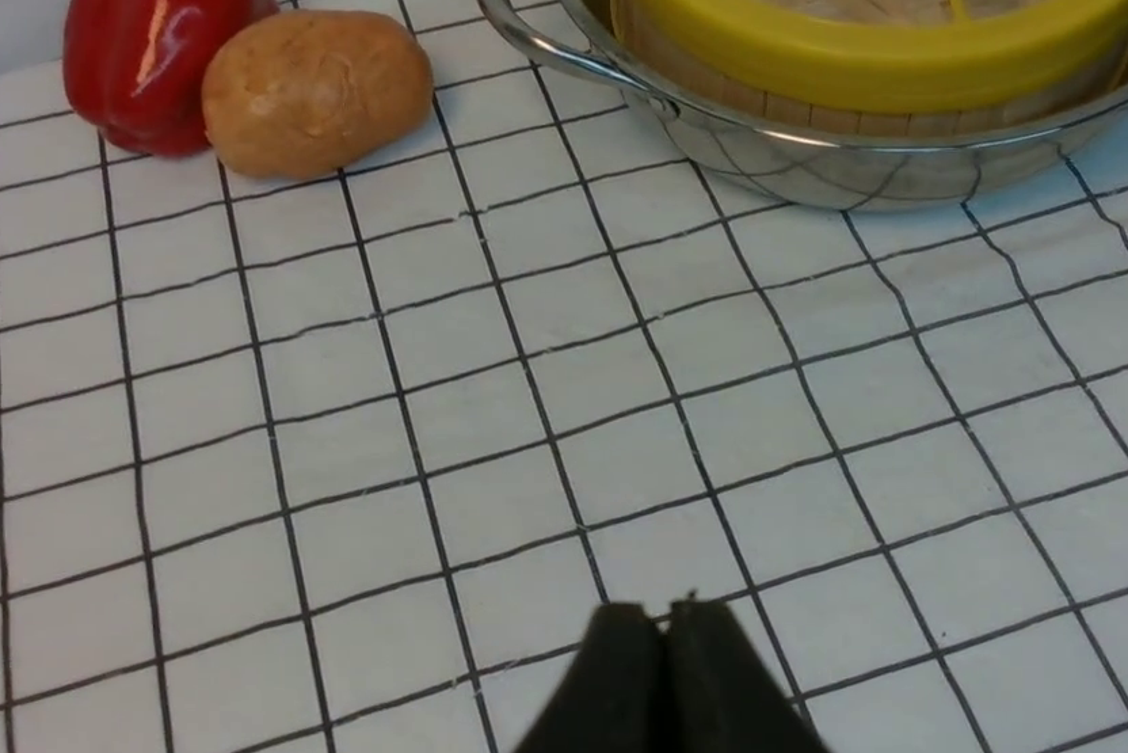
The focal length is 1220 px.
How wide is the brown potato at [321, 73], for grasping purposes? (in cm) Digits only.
8.7
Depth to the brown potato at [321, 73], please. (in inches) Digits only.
18.4
